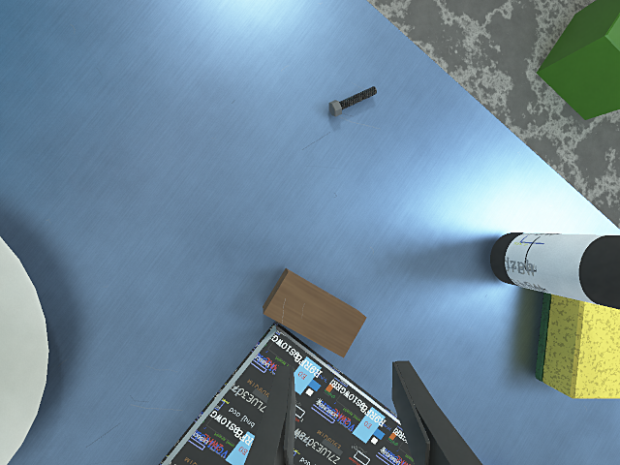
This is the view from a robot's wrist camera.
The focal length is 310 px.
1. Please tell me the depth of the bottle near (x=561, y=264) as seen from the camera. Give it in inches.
Roughly 7.4in.
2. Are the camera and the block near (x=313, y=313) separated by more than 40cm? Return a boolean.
False
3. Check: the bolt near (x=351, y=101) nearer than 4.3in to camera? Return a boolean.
False
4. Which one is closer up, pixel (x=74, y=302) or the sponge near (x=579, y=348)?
Pixel (x=74, y=302).
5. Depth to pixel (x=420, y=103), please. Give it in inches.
Roughly 9.2in.
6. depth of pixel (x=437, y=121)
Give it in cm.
Roughly 23.5cm.
